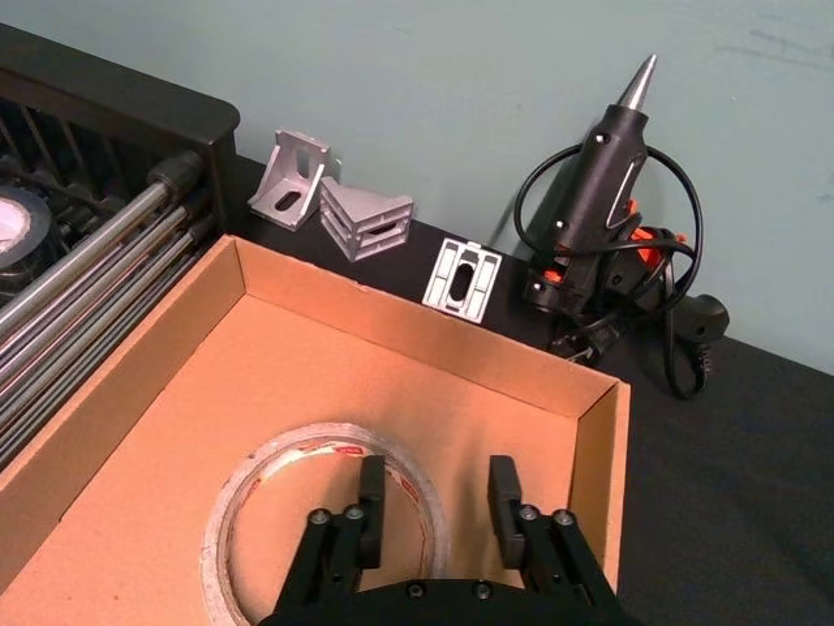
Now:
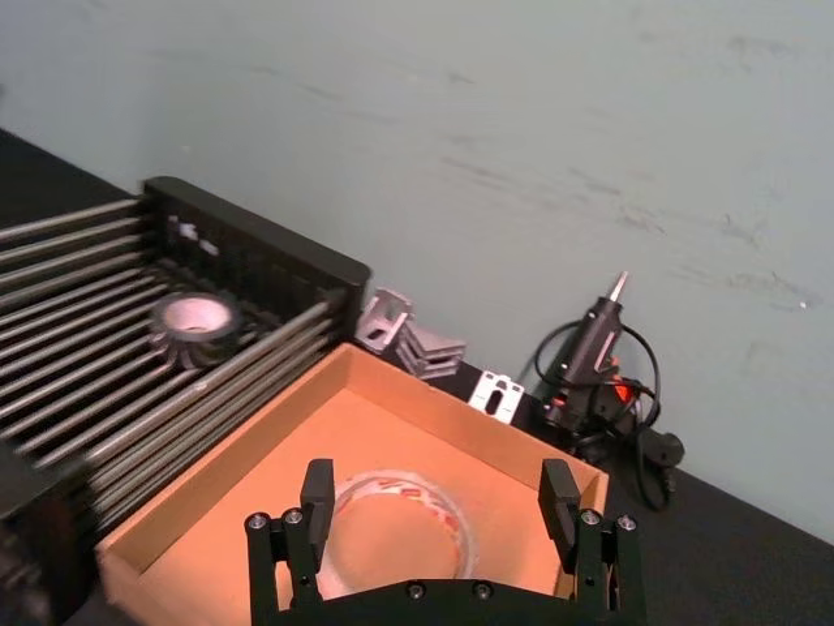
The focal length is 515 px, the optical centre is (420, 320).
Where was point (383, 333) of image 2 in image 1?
[298, 197]
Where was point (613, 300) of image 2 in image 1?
[631, 109]
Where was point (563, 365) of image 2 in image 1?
[558, 223]
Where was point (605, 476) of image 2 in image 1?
[626, 388]
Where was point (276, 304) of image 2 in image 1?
[117, 184]
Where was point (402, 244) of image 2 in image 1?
[298, 55]
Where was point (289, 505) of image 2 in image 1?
[171, 503]
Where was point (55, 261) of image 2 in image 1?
out of view
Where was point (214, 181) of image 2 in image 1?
out of view
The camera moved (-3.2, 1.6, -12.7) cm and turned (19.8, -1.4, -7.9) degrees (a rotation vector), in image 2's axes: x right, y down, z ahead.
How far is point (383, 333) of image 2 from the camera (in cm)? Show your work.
Same point in image 1: (298, 197)
Lens distortion: small
Corrected for the turn = (298, 197) rotated by (-19.8, 1.4, 7.9) degrees = (320, 363)
Parallax in x = 320 − 383 = -63 px
Pixels from centre = 320 − 420 = -100 px
Depth = (focal length × move right − pixels from centre × move ahead) / parallax = (515 × (-3.2) − (-100) × (-12.7)) / (-63) = (-1648 − 1270) / (-63) = -2918 / (-63) = 46.3 cm
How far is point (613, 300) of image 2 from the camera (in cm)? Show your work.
Same point in image 1: (631, 109)
Lens distortion: small
Corrected for the turn = (631, 109) rotated by (-19.8, 1.4, 7.9) degrees = (645, 325)
Parallax in x = 645 − 613 = 32 px
Pixels from centre = 645 − 420 = 225 px
Depth = (focal length × move right − pixels from centre × move ahead) / parallax = (515 × (-3.2) − 225 × (-12.7)) / 32 = (-1648 − (-2857.5)) / 32 = 1209.5 / 32 = 37.8 cm
